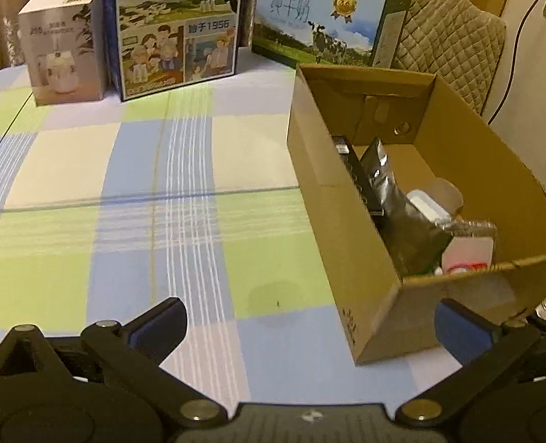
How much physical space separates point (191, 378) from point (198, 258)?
132mm

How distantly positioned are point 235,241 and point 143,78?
352 mm

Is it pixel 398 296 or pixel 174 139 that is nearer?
pixel 398 296

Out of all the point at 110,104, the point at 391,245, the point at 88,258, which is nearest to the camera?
the point at 391,245

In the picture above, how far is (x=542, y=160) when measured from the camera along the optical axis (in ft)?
2.485

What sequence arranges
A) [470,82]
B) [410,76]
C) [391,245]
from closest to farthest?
1. [391,245]
2. [410,76]
3. [470,82]

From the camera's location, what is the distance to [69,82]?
54.2cm

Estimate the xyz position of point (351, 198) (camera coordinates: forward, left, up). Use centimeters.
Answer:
(29.2, -6.1, 1.8)

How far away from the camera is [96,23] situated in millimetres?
490

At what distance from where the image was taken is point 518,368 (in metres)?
0.070

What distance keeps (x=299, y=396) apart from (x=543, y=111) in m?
0.874

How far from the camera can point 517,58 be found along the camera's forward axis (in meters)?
0.770

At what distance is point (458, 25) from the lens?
0.749m

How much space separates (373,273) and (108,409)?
0.744 feet

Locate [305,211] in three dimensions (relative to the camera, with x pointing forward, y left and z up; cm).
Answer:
(45.2, -3.9, 1.3)

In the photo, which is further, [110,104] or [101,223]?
[110,104]

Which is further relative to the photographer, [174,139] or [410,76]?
[174,139]

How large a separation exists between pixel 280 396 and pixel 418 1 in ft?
2.712

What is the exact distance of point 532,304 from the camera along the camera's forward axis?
318 millimetres

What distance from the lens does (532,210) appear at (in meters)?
0.331

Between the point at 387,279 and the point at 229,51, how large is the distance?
542 mm

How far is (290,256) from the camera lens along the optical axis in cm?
40.3

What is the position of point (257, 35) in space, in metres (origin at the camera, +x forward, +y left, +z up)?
(0.722, 0.039, 0.385)
